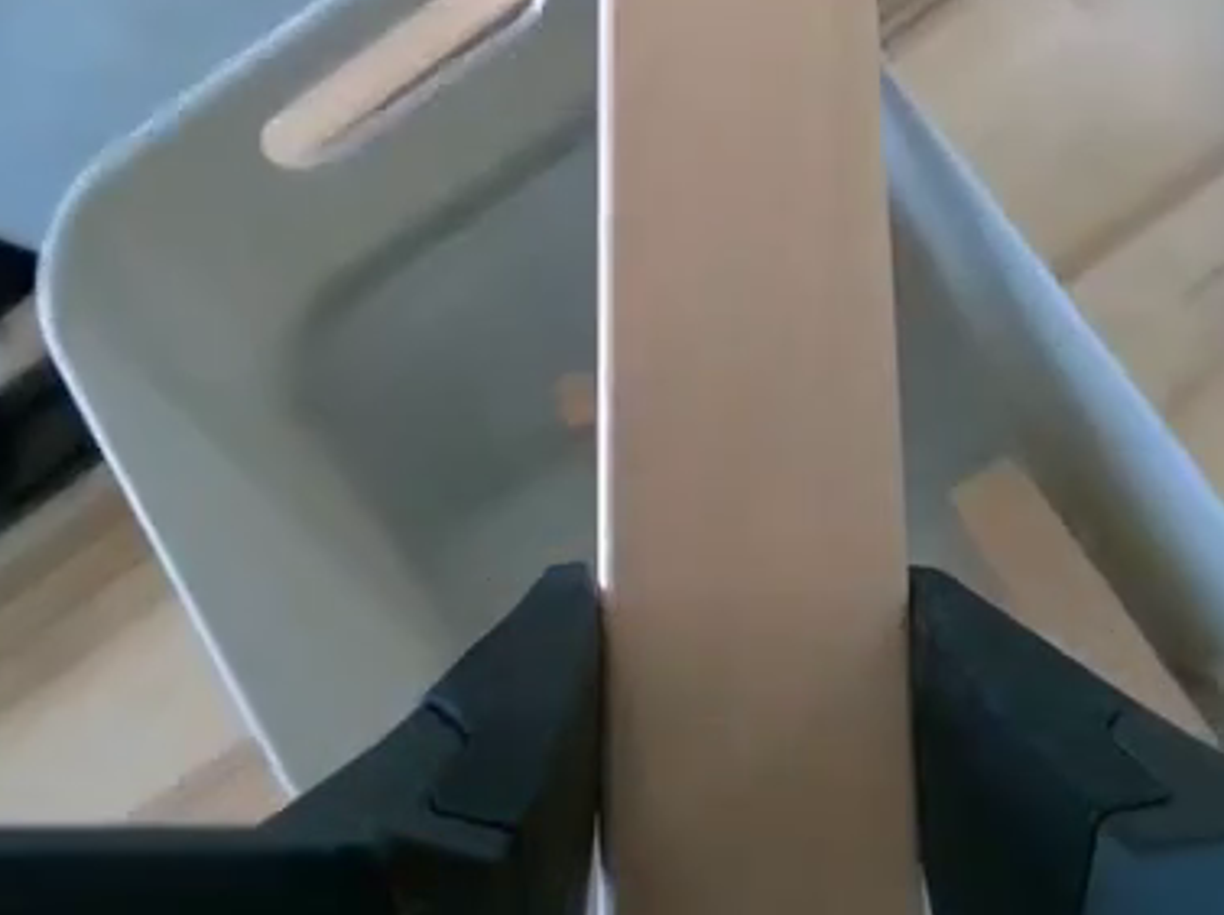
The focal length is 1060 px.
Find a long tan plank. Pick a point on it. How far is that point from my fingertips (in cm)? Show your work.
Where the fingertips would meet: at (750, 629), depth ≈ 11.0 cm
Long tan plank: at (738, 306), depth ≈ 9.9 cm
Forward = object depth - fingertip depth = 9.9 - 11.0 = -1.1 cm
Right of the fingertips ≈ -0.2 cm
Down from the fingertips ≈ -3.2 cm
Total distance = sqrt(forward^2 + right^2 + down^2) = sqrt((-1.1)^2 + (-0.2)^2 + (-3.2)^2) = 3.4 cm
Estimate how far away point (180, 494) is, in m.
0.165
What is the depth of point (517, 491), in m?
0.229
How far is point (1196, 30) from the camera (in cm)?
22.3
